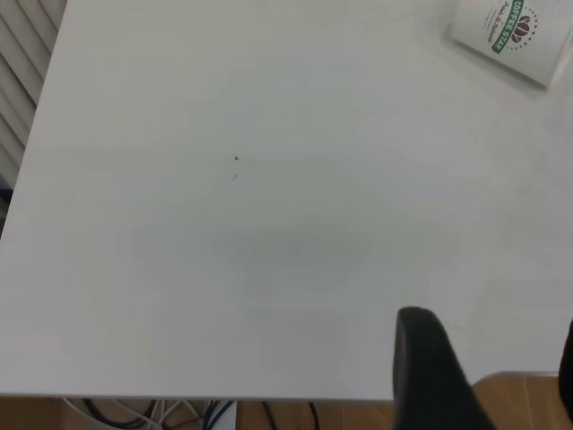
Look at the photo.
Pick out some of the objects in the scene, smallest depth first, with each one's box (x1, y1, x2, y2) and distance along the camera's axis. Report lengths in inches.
- white paper cup: [452, 0, 573, 86]; 22.4 in
- white radiator: [0, 0, 67, 189]; 29.9 in

